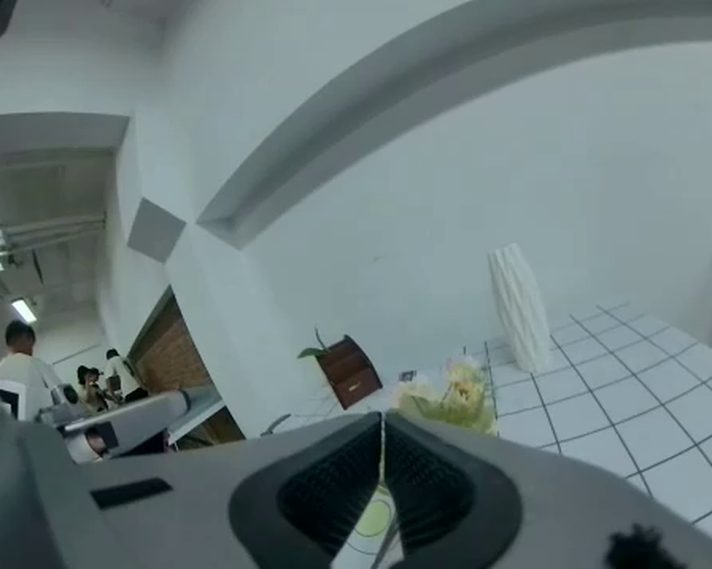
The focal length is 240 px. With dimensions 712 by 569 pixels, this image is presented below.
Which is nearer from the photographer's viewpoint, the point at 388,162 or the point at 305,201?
the point at 388,162

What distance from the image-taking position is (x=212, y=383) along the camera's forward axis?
1.530 metres

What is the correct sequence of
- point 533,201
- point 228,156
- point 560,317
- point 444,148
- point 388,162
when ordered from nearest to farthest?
point 560,317 → point 533,201 → point 444,148 → point 388,162 → point 228,156

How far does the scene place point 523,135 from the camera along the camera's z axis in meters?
0.447

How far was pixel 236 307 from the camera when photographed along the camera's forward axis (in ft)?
2.995

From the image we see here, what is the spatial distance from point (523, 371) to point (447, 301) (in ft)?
1.059

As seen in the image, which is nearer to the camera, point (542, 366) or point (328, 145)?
point (542, 366)

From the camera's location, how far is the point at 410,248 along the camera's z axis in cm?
65.3

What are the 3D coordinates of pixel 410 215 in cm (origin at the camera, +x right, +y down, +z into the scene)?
(14.8, -19.1, 63.3)

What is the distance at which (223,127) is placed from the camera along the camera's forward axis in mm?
700

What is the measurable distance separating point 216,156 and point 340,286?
0.634 m

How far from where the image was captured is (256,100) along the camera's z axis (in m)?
0.610

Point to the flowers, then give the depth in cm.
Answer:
[450, 398], 23.2 cm

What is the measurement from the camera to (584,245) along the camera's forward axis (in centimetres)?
42.9

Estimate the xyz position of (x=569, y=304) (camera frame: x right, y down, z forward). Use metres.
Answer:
(0.540, 0.047, 0.469)

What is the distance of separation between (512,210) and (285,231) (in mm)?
733

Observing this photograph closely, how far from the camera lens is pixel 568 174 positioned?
41.5 cm

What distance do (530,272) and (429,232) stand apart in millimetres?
344
